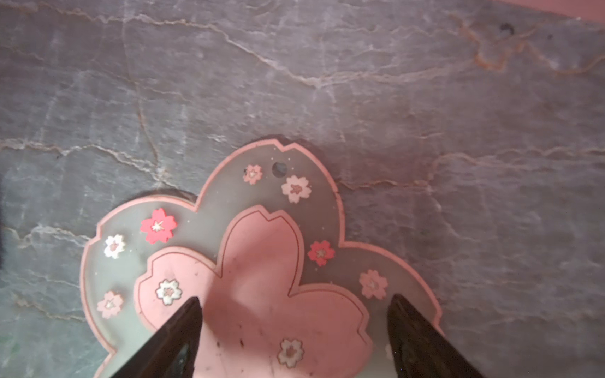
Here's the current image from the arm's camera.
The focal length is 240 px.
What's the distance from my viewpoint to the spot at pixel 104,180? 10.8 cm
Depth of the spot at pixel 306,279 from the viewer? 10.3 cm
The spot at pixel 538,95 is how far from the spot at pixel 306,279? 12.9 cm
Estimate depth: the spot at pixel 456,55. 11.3 cm
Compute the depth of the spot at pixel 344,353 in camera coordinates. 10.0 cm
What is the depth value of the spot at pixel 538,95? 11.1 cm
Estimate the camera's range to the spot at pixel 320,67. 11.2 cm
